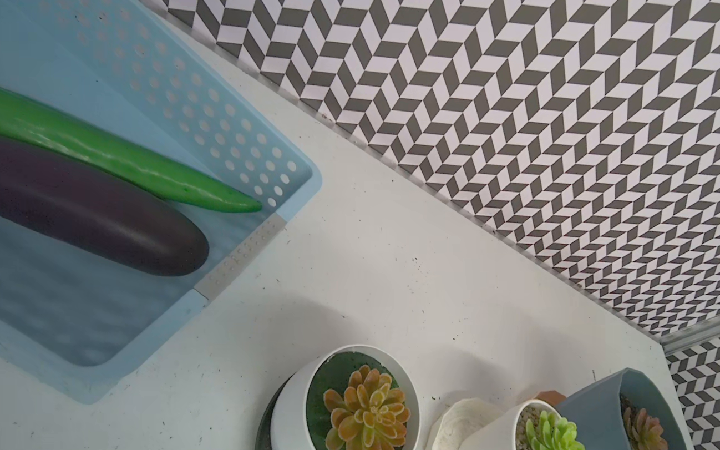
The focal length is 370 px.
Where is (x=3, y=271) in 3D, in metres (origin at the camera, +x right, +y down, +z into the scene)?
(-0.223, 0.030, 0.274)

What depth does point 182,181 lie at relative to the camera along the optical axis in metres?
0.336

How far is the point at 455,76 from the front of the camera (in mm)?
463

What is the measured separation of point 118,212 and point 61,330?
0.262ft

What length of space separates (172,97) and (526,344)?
50.0 centimetres

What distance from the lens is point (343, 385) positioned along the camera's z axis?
10.98 inches

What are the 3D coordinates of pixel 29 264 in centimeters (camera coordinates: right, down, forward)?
(-21.5, 2.7, 28.2)

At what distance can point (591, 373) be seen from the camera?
55.0 cm

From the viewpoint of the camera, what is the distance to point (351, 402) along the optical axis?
0.817 feet

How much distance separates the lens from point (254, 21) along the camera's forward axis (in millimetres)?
460

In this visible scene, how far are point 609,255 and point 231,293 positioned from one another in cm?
64.5

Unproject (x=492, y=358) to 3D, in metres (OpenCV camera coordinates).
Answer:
(0.174, 0.164, 0.452)

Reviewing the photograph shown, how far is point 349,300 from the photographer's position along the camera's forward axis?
1.283ft

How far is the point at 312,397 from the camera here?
258mm

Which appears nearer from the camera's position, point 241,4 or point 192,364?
point 192,364

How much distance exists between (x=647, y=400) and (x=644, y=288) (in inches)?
15.94

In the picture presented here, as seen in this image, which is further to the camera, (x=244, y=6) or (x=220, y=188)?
(x=244, y=6)

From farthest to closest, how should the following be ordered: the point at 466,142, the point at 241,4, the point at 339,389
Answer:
1. the point at 466,142
2. the point at 241,4
3. the point at 339,389

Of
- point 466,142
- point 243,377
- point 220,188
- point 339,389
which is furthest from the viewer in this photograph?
point 466,142

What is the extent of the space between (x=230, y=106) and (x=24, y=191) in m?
0.145

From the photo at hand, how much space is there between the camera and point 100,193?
0.278 metres

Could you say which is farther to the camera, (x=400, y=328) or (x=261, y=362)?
(x=400, y=328)

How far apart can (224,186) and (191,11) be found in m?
0.223
